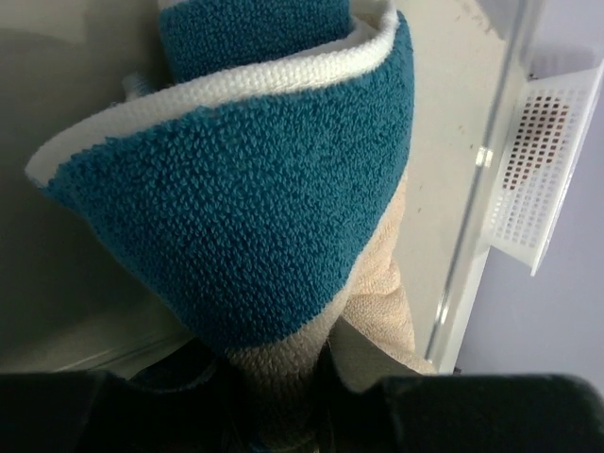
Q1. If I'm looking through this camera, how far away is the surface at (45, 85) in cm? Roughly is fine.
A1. 10 centimetres.

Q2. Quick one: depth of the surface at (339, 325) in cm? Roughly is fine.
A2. 10 centimetres.

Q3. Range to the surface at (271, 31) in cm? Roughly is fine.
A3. 9 centimetres.

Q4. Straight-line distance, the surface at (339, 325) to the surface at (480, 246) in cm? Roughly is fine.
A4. 73 centimetres.

